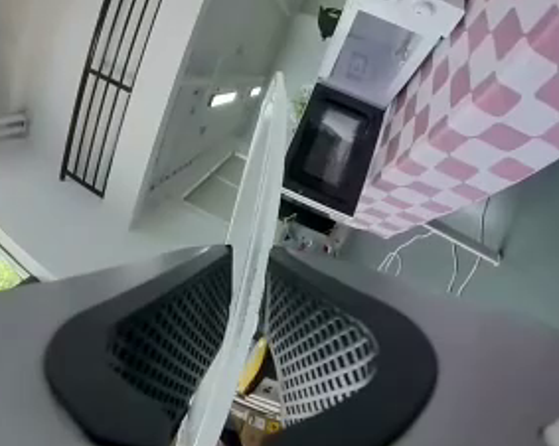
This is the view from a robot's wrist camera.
**Question:** Give me the depth of the spot at pixel (22, 14).
**Answer:** 2.32 m from the camera.

**Question:** How far away from the viewer does the spot at pixel (354, 360) sit?
**Answer:** The depth is 0.08 m.

**Question:** If I drew a straight line from the spot at pixel (22, 14) to the spot at pixel (354, 360), how long would it be?
**Answer:** The distance is about 4.61 m.

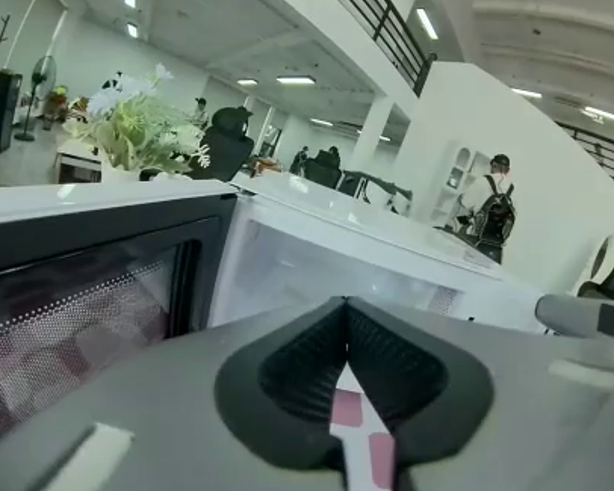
**Question:** Give me the depth of the spot at pixel (501, 108).
**Answer:** 2.10 m from the camera.

**Question:** How far away from the viewer does the spot at pixel (472, 97) sit?
**Answer:** The depth is 2.32 m.

**Question:** If I drew a straight line from the spot at pixel (472, 97) to the spot at pixel (474, 275), how long would it be?
**Answer:** The distance is about 3.74 m.

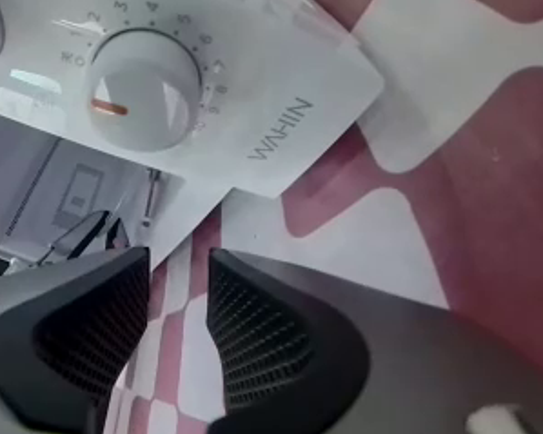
**Question:** Give me the depth of the spot at pixel (287, 260).
**Answer:** 0.14 m from the camera.

**Question:** How far away from the viewer does the spot at pixel (42, 222) sit?
**Answer:** The depth is 0.31 m.

**Question:** If I drew a straight line from the spot at pixel (287, 260) to the spot at pixel (42, 222), how long would it be?
**Answer:** The distance is about 0.36 m.

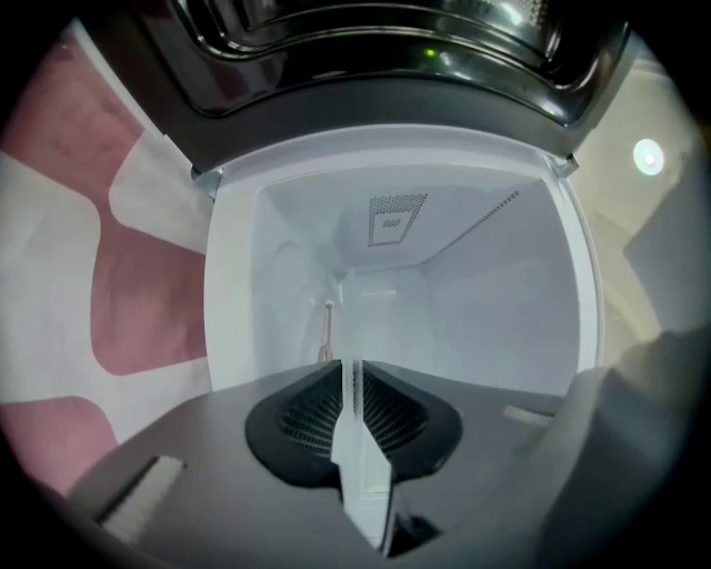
**Question:** Give me the depth of the spot at pixel (380, 285).
**Answer:** 0.32 m from the camera.

**Question:** How far away from the viewer does the spot at pixel (320, 160) sit?
**Answer:** The depth is 0.07 m.

**Question:** If I drew a straight line from the spot at pixel (380, 285) to the spot at pixel (417, 323), how long would it be?
**Answer:** The distance is about 0.10 m.

